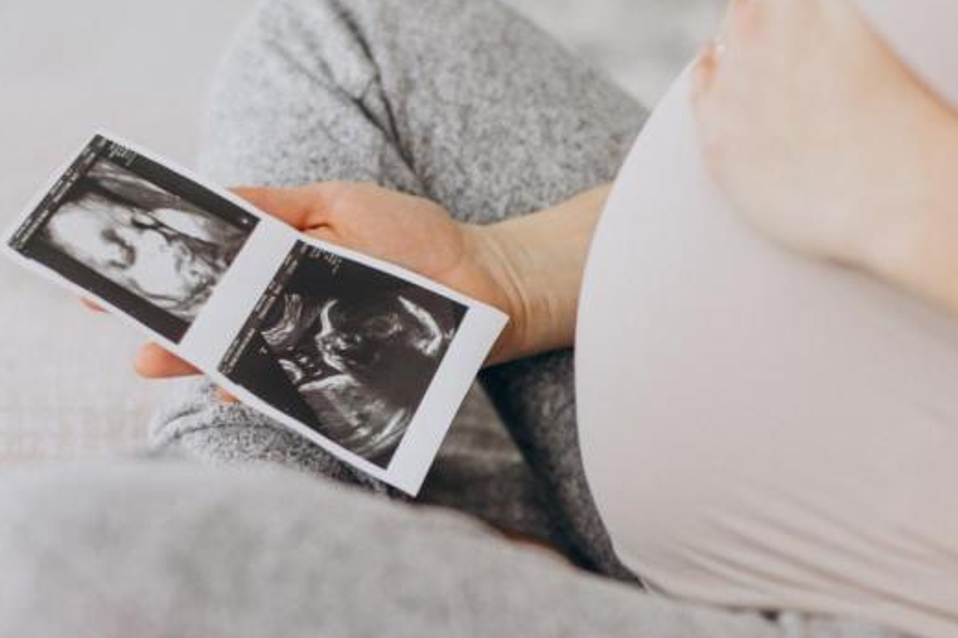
Going by depth from the camera, is point <59, 572> the nearer one relative to the ultrasound photo at <137, 236>? Answer: yes
Going by depth from the camera, is point <929, 629> the nearer one relative to point <358, 135>? Answer: yes
Could you estimate how far point <686, 312> is from the camera? In metres, please. Reply in plain English. Answer: I'd estimate 0.817 m.
Estimate the true distance between the ultrasound photo at <137, 236> and point <59, 572>. In metres, please. Reply in plain English. Answer: I'd say 0.323 m.
Calculate the distance from point <686, 312> to point <358, 135>. In metres, please. Reply in plain English. Answer: Straight line: 0.231 m.
